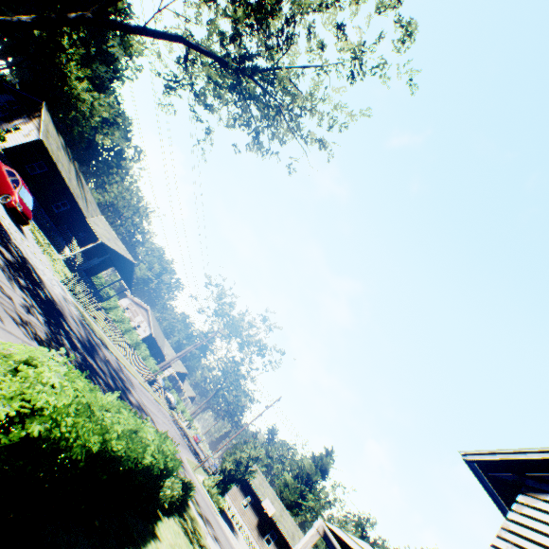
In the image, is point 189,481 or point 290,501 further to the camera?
point 290,501

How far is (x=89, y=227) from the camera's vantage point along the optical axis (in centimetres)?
3802

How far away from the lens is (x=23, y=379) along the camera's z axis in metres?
3.05

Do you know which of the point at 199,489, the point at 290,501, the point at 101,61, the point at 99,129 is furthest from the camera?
the point at 101,61

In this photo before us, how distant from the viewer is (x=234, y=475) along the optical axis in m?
32.4

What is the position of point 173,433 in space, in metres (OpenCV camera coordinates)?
(-11.93, 18.87, 35.15)

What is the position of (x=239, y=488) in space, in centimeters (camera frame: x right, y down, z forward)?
(-493, 3002, 4138)

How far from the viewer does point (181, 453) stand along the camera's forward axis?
1162 inches

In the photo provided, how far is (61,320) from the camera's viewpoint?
14863mm

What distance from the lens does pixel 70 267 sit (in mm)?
36753

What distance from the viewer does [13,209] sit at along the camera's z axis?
1834 centimetres

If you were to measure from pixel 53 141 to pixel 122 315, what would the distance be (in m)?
25.9

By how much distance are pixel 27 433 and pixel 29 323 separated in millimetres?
9159

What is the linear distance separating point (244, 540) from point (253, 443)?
1633cm

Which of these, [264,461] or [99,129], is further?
[264,461]

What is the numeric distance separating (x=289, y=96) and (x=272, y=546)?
49882mm

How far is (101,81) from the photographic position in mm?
67320

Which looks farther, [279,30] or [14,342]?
[279,30]

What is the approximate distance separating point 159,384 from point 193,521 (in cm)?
3224

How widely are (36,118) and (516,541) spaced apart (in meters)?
43.1

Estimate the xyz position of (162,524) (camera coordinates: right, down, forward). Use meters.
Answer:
(-4.08, 9.13, 10.69)

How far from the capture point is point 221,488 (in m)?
34.5

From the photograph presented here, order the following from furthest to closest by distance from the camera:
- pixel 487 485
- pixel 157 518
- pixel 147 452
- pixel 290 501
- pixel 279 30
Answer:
1. pixel 290 501
2. pixel 279 30
3. pixel 157 518
4. pixel 487 485
5. pixel 147 452
